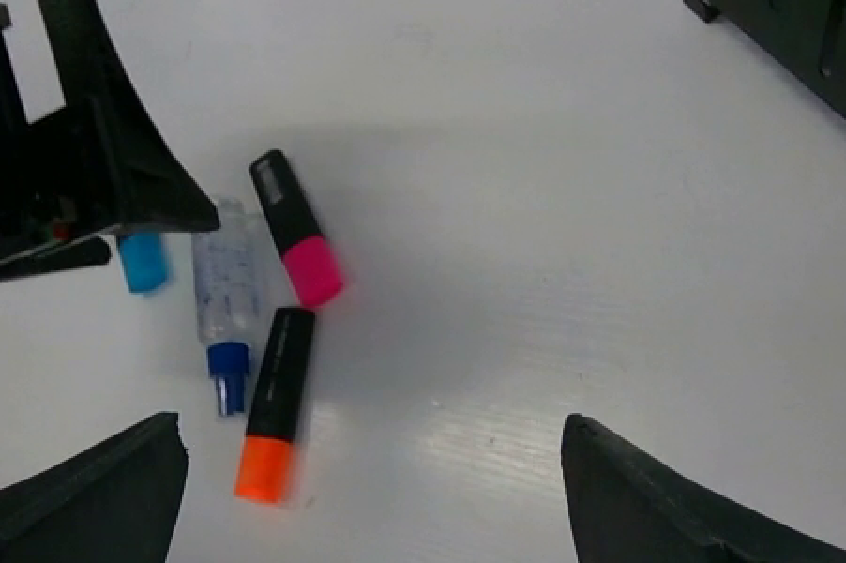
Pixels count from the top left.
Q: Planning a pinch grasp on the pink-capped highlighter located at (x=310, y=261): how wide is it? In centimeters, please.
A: 2.5 centimeters wide.
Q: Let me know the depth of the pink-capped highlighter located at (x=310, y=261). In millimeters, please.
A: Roughly 397 millimeters.
